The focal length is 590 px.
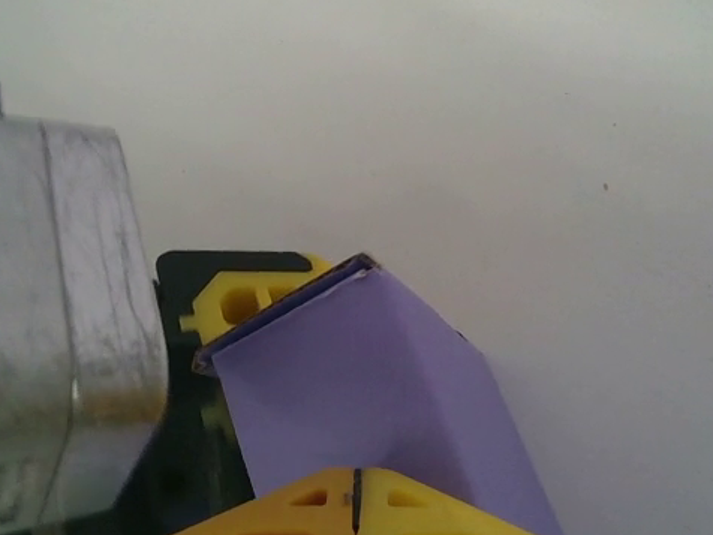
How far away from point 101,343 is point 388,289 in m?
0.053

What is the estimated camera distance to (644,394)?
172mm

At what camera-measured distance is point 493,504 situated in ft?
0.344

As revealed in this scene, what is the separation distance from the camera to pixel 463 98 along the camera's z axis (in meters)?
0.230

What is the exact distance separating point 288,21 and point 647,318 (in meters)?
0.212

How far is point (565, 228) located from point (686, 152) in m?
0.044

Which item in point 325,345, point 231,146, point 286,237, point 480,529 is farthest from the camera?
point 231,146

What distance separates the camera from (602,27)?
21.4 centimetres

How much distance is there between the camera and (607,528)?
0.165 meters

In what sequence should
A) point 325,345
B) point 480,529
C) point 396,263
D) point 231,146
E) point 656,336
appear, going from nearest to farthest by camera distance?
point 480,529
point 325,345
point 656,336
point 396,263
point 231,146

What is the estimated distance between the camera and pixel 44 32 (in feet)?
1.265

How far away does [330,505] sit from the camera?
0.257ft

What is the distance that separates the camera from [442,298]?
20.8 centimetres

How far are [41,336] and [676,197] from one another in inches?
7.20

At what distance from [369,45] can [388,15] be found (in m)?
0.016

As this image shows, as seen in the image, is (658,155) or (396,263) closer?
(658,155)

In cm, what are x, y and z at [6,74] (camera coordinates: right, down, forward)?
(-23.3, -12.9, 39.0)

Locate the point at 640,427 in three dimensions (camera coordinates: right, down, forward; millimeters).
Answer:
(83, 47, 169)

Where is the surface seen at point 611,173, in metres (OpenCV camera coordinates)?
(0.086, -0.032, 0.196)

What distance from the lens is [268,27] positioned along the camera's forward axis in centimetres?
29.1

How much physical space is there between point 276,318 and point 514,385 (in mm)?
102

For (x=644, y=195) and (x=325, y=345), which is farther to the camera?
(x=644, y=195)

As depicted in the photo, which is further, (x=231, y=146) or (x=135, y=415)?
(x=231, y=146)
